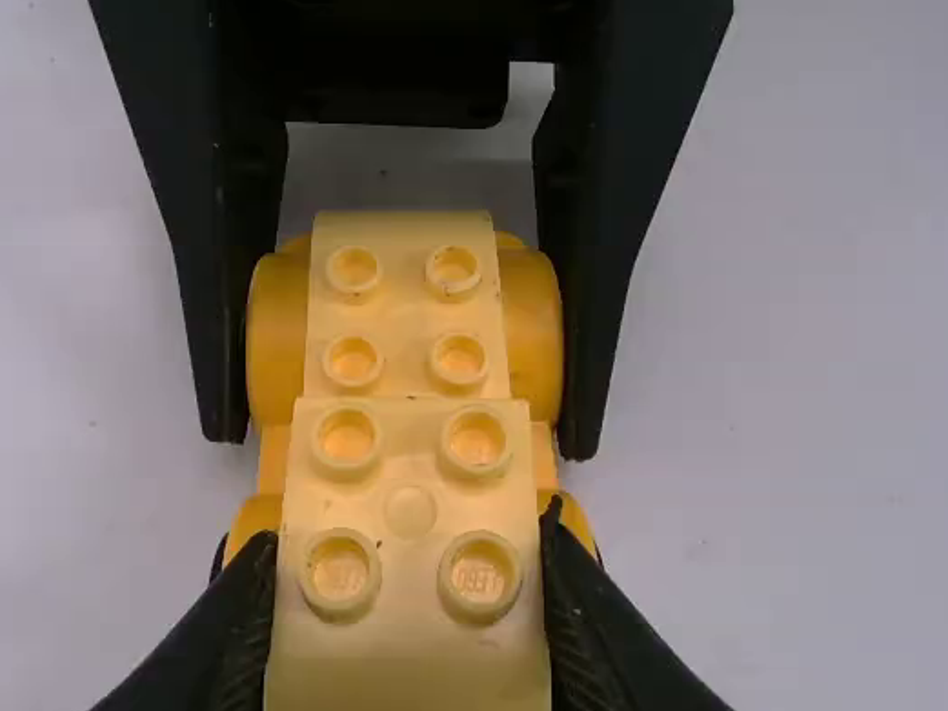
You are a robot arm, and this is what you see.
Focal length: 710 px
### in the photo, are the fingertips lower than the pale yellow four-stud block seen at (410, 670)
no

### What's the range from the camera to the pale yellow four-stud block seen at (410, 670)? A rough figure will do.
0.08 metres

